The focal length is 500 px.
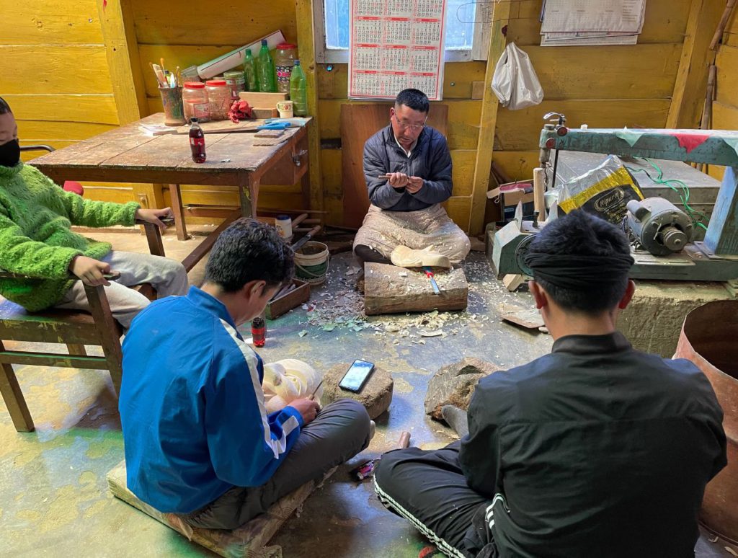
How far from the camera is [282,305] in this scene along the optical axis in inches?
131

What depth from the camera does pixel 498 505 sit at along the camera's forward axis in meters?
1.37

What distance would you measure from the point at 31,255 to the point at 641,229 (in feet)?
8.16

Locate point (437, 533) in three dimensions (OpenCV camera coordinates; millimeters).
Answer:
(223, 833, 1648)

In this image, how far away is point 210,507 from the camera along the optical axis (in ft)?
5.52

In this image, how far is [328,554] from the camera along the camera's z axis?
1821 millimetres

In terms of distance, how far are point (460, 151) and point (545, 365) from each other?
3.36 metres

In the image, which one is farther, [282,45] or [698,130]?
[282,45]

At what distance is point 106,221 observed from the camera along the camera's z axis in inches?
103

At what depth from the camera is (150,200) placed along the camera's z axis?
4516mm

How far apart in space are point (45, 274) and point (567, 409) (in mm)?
1911

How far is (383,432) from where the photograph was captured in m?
2.38

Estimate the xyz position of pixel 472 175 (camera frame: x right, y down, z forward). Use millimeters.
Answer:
(895, -895, 4352)

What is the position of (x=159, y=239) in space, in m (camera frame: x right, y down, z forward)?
(-1.16, -0.22, 2.78)

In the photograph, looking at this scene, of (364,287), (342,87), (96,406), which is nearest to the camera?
(96,406)

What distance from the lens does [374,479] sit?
1877 mm

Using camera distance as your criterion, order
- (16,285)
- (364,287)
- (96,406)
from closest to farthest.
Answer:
(16,285) → (96,406) → (364,287)

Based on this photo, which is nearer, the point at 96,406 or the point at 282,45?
the point at 96,406

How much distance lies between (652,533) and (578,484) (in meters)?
0.21

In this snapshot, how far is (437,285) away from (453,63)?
6.11 feet

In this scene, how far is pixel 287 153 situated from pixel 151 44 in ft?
5.26

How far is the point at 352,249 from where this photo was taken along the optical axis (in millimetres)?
4105

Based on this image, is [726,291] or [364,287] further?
[364,287]
